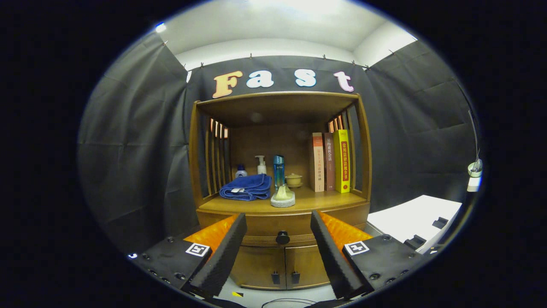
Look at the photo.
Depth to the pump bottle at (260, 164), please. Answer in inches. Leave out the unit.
28
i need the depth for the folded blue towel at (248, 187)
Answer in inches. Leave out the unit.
20
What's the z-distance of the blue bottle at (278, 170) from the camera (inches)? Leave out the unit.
27
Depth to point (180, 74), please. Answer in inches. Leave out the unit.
35
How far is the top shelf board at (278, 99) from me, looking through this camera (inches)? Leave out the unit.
17
